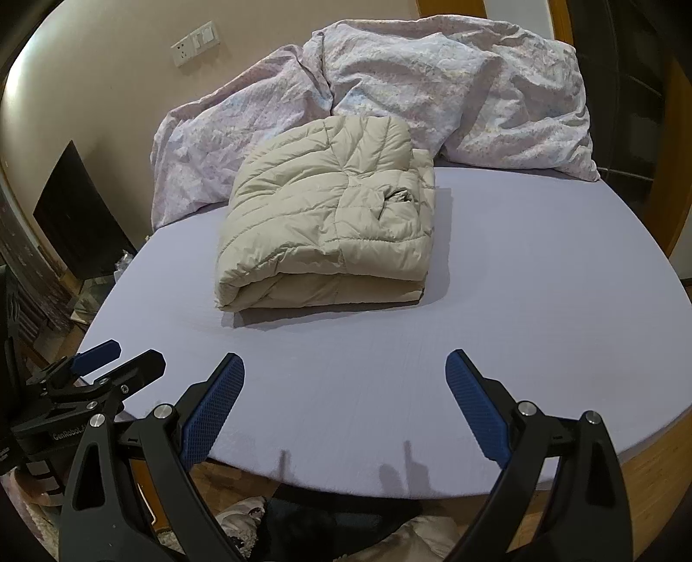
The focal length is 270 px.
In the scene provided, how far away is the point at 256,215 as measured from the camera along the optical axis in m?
0.281

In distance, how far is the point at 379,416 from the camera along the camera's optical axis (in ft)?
0.651

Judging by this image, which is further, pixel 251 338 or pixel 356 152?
pixel 356 152

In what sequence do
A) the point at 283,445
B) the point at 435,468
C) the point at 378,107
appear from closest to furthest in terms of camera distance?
1. the point at 435,468
2. the point at 283,445
3. the point at 378,107

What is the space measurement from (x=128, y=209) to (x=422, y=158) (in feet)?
4.231

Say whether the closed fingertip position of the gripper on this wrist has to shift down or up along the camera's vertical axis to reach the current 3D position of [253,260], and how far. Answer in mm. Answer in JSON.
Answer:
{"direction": "up", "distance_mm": 55}

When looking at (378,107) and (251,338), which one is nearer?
(251,338)

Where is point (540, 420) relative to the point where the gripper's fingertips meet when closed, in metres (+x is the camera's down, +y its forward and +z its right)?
(0.007, -0.073, 0.059)

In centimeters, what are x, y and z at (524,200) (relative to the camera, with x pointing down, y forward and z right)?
(-13.0, 34.9, 29.4)

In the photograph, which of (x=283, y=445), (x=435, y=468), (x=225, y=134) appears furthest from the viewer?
(x=225, y=134)

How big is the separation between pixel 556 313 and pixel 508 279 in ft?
0.229

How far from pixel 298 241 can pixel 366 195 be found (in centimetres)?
9.3

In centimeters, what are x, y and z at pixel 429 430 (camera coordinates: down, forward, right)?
(12.0, 18.0, 6.7)

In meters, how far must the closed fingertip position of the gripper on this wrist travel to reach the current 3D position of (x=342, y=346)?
0.130

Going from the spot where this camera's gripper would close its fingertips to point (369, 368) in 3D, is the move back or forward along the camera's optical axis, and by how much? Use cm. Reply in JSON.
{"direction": "forward", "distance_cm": 10.3}

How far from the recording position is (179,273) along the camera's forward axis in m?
0.422

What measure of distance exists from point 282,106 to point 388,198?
0.395m

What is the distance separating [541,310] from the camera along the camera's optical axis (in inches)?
8.71

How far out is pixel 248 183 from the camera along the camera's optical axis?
0.348 metres

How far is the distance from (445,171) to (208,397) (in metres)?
0.510

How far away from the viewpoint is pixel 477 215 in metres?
0.347

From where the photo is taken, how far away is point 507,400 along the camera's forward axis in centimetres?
7.0

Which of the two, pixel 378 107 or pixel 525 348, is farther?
pixel 378 107

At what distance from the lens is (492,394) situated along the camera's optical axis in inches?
2.93

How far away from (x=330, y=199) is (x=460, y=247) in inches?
6.74

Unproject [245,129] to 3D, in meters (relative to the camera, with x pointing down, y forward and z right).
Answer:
(-0.330, 0.485, -0.219)

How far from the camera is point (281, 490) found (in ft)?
1.131
